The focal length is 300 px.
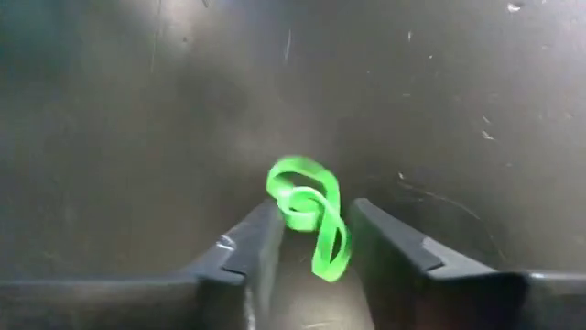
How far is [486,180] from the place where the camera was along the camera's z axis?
0.400 feet

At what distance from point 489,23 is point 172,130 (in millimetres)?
156

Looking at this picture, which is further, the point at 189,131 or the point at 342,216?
the point at 189,131

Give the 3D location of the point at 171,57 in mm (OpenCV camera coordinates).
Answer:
(-64, -57, 158)

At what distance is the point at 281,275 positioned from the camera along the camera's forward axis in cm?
13.7

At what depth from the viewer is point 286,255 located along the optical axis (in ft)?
0.45

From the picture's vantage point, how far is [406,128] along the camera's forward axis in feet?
0.43

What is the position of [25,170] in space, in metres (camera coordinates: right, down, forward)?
(-0.156, 0.004, 0.173)

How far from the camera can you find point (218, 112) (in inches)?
5.91

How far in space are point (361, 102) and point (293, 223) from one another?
0.212ft

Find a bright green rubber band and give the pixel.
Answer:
(307, 215)

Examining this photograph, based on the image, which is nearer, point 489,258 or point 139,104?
point 489,258

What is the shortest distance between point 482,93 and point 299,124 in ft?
0.26

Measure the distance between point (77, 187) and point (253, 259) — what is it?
15.0 cm

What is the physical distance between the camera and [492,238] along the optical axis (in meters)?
0.12

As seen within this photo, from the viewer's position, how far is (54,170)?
16.9 cm

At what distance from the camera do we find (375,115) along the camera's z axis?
13.4 centimetres
